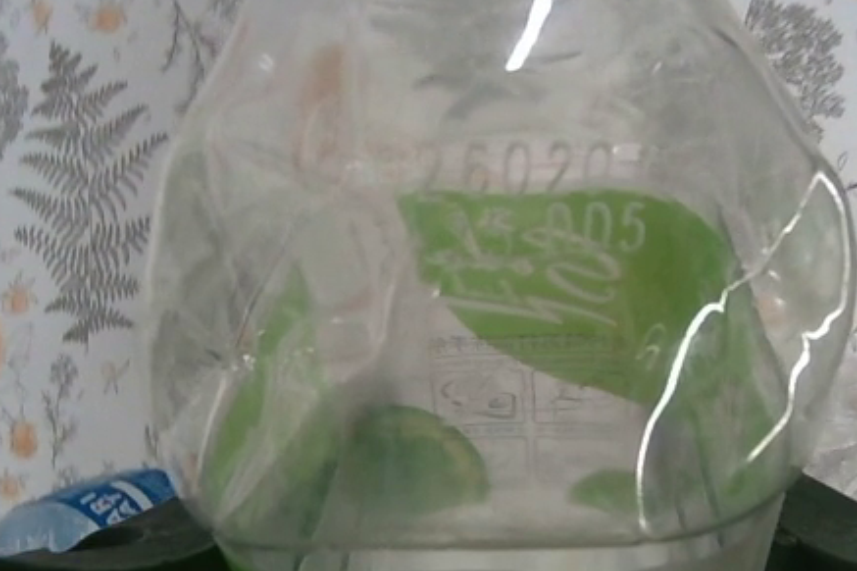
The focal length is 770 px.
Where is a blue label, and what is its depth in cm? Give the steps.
Pixel: (108, 501)
Opposite edges: (77, 509), (170, 484)
Size in the image = sqrt((170 - 77)^2 + (509 - 484)^2) = 96 px
Physical size ≈ 3.4 cm
Distance = focal length * physical size / size in the image = 770 * 3.4 / 96 = 27.3 cm
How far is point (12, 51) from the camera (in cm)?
40.8
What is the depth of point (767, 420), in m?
0.308
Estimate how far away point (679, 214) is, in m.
0.309
